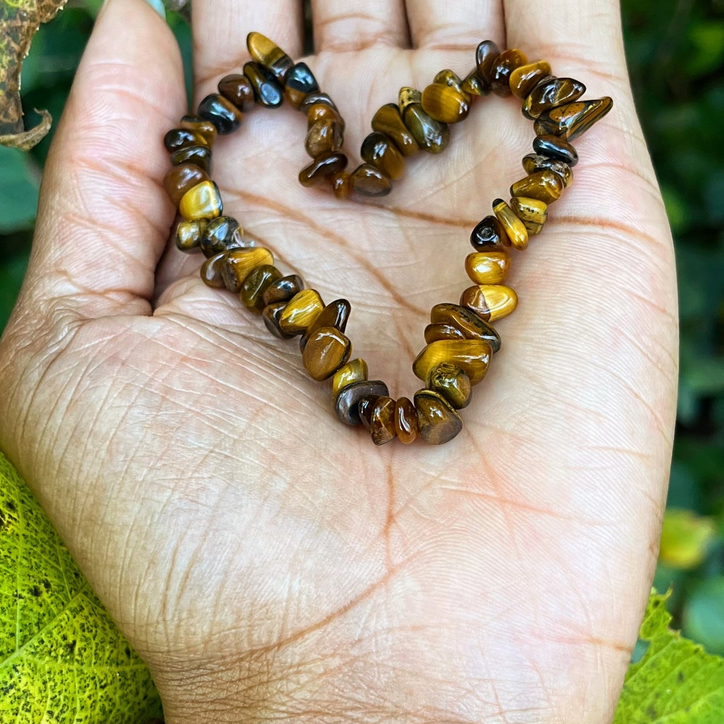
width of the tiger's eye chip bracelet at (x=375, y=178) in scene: 0.066 m
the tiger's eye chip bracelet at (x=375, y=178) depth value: 0.248 m
